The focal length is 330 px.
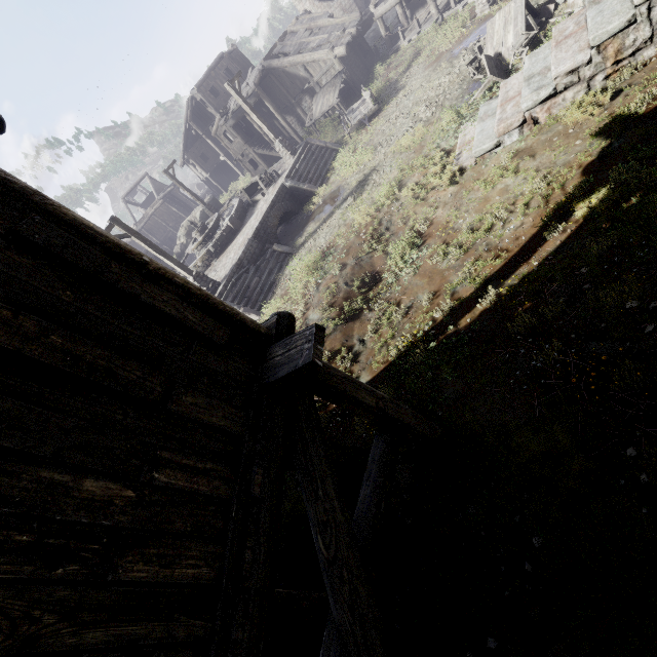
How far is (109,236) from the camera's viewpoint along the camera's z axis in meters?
2.60

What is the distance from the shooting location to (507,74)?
10.9m

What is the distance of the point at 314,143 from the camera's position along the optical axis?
62.7 ft

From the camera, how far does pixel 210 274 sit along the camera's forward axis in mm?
17625

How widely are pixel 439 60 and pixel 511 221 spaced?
44.9ft

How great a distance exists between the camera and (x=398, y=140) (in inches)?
561

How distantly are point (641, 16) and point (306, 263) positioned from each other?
10.8 m

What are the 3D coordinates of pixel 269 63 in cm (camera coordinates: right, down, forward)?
(-427, -1921, 2378)

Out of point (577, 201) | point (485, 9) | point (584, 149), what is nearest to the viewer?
point (577, 201)

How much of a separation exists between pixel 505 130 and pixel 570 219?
403 cm

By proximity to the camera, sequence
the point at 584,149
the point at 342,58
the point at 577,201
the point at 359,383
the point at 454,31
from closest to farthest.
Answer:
the point at 359,383 < the point at 577,201 < the point at 584,149 < the point at 454,31 < the point at 342,58

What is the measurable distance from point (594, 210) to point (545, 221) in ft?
2.88

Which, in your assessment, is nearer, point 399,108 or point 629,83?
point 629,83

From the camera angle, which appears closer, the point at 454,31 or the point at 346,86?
the point at 454,31

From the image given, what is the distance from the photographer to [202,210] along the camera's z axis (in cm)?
3525

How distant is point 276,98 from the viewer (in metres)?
25.9

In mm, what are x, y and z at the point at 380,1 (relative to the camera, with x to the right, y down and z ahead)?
(5869, -37013, 37188)

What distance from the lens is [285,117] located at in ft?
88.5

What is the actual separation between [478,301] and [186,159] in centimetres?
4316

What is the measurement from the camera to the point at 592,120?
23.6ft

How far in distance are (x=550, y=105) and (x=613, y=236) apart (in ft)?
15.9

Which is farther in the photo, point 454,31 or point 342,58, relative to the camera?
point 342,58

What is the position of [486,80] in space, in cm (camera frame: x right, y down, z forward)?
(530, -834, 1105)
